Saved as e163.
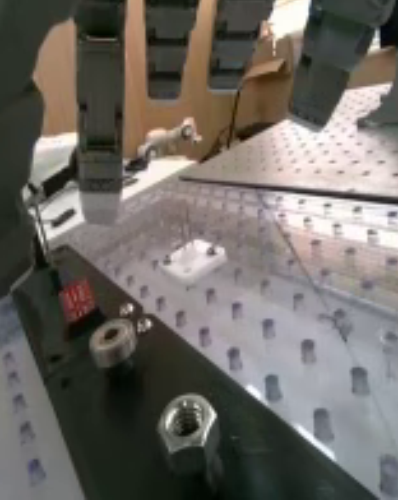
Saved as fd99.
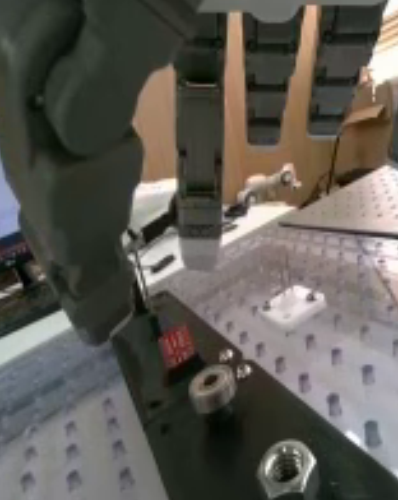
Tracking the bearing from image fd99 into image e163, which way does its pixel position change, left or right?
left
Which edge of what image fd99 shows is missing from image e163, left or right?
left
